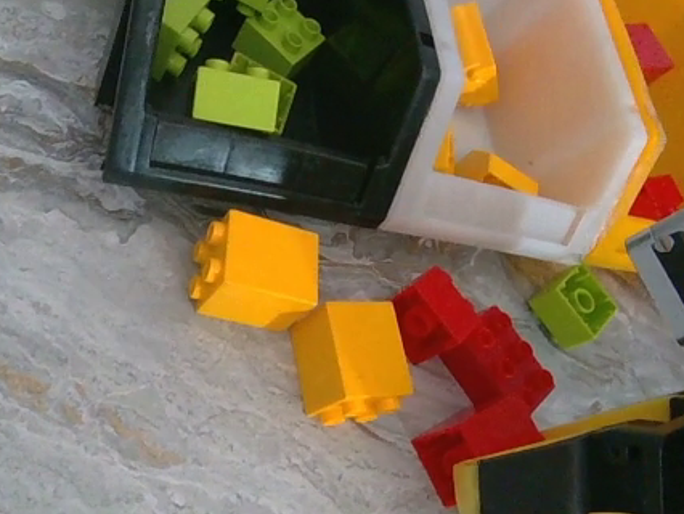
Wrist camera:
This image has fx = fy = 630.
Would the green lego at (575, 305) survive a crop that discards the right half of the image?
no

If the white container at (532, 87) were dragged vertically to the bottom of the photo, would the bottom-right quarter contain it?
yes

